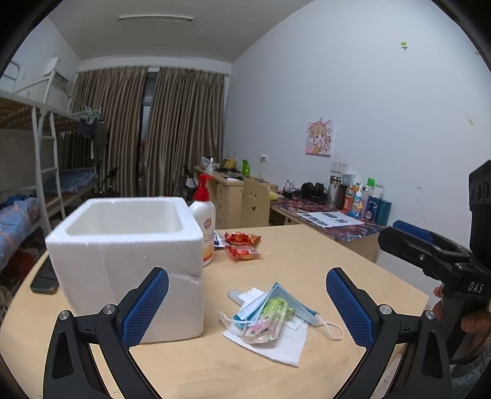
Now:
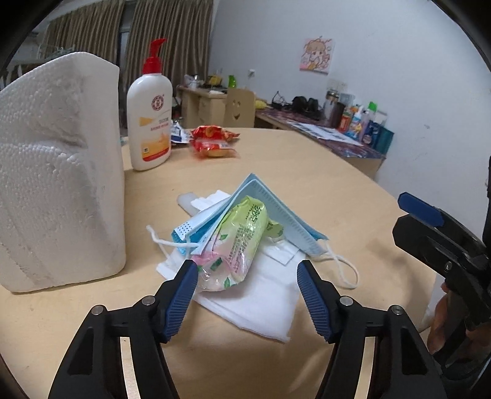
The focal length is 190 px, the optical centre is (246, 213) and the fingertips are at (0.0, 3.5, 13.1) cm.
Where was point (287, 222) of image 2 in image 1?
[297, 307]
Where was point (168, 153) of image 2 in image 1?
[212, 256]
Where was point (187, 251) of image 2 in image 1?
[244, 325]
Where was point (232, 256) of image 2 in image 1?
[271, 326]
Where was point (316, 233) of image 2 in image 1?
[313, 311]
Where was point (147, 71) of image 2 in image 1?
[199, 198]
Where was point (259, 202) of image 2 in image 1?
[284, 300]
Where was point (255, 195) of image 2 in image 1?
[277, 294]
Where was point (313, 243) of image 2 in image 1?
[311, 317]
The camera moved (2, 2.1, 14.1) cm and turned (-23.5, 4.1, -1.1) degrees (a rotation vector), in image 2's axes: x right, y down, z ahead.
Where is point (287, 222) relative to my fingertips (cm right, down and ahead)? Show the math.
Same point in image 1: (297, 307)
Lens distortion: too large to triangulate
Estimated depth ≈ 16.7 cm
Right of the camera = (x - centre x) * depth / focal length = (287 - 246) * 16.7 / 190 = 3.6 cm
Down from the camera = (y - centre y) * depth / focal length = (222 - 213) * 16.7 / 190 = 0.8 cm
Offset = (right, down, depth) - fingertips = (3.6, 0.8, 16.7) - (0.0, 3.5, 13.1) = (3.6, -2.7, 3.6) cm
Is that point where the fingertips would close? no
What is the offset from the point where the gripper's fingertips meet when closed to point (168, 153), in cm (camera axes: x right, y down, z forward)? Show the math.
Same point in image 1: (212, 256)
Lens distortion: too large to triangulate
Estimated depth ≈ 28.1 cm
Right of the camera ≈ -12.9 cm
Down from the camera ≈ -10.0 cm
Offset = (right, down, depth) - fingertips = (-12.9, -10.0, 28.1) - (0.0, 3.5, 13.1) = (-12.9, -13.5, 15.0) cm
Is that point where the fingertips would close? no
